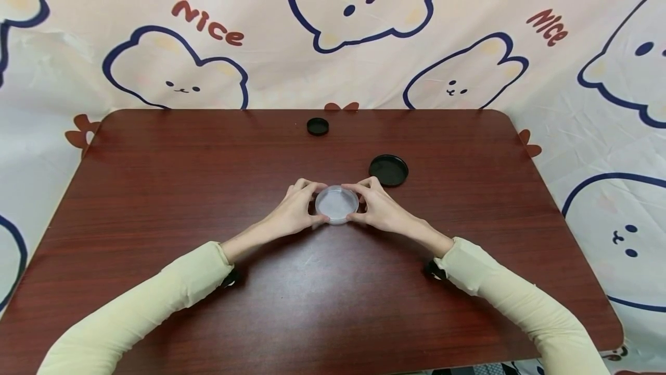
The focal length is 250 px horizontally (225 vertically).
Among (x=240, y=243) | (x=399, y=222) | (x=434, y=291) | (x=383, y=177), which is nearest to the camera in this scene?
(x=240, y=243)

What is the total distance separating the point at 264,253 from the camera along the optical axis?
451 millimetres

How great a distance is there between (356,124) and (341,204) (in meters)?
0.244

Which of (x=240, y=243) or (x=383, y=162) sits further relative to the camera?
(x=383, y=162)

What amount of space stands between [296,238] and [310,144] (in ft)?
0.784

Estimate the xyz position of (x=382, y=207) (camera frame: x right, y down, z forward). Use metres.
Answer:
(0.070, 0.035, 0.402)

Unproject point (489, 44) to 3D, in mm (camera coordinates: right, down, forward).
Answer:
(296, -315, 490)

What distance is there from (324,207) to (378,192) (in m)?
0.129

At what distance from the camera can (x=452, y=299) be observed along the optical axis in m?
0.434

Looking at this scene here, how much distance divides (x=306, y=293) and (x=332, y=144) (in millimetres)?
350

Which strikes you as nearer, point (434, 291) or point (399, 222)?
point (399, 222)

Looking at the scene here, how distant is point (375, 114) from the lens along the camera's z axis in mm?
642

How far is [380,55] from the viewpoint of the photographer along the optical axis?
0.514m

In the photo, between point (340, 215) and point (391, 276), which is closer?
point (391, 276)

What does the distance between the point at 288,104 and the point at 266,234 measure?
395mm

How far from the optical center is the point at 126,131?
550mm

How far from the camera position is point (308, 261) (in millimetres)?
447

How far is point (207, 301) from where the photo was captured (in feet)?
1.328

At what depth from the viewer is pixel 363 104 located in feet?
2.055

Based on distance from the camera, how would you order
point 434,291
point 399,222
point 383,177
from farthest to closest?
point 383,177, point 434,291, point 399,222

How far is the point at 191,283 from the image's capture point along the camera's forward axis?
1.015 feet

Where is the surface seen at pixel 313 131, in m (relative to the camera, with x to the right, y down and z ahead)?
(-0.059, -0.147, 0.579)

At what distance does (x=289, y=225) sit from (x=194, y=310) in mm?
218
